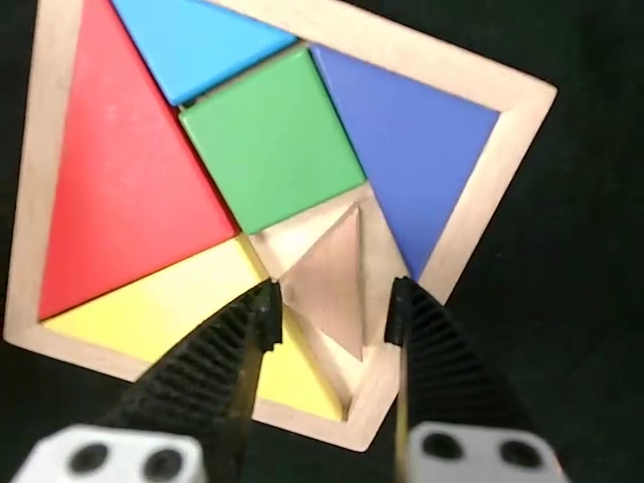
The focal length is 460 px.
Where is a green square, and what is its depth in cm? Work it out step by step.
Position in the image: (273, 141)
Edge pixels: (240, 78), (302, 210)
Apparent size = √((302 − 240)² + (210 − 78)²) = 146 px
Actual size ≈ 3.6 cm
Depth = focal length × actual size ÷ apparent size = 460 × 3.6 ÷ 146 = 11.3 cm
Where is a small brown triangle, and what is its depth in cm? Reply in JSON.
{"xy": [327, 287], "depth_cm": 12.8}
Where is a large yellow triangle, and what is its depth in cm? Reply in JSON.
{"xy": [172, 313], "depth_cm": 13.6}
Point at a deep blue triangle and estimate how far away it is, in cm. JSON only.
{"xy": [423, 151], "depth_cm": 11.7}
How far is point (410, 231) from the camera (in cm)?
12.5
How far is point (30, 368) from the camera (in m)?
0.15
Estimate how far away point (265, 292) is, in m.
0.12
